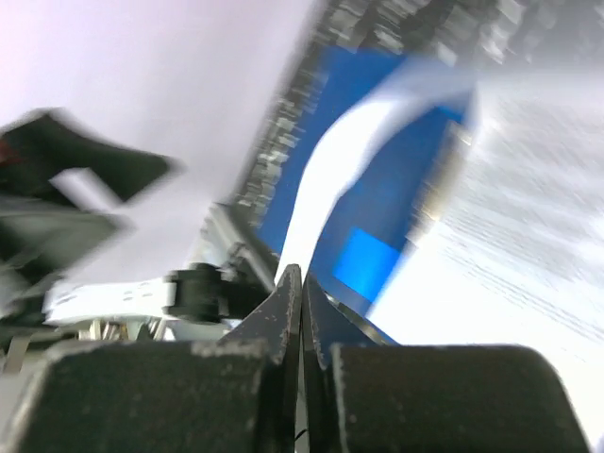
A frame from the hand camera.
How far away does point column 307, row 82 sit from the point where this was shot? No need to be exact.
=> 27 in.
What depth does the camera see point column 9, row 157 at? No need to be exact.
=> 11 in.
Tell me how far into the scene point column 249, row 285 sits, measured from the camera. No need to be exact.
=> 24 in.
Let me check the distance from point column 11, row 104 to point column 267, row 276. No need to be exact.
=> 20 in.
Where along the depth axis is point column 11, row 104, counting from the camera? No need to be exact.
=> 23 in.
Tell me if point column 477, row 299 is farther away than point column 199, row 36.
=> Nope.
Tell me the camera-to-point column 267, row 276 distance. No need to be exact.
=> 25 in.
